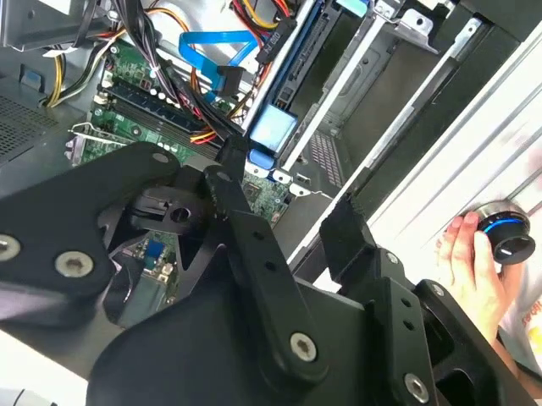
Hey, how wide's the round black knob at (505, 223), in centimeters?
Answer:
~5.0 centimeters.
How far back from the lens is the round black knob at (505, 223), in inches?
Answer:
~15.3 inches.
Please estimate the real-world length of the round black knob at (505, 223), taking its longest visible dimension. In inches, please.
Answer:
~3.0 inches.
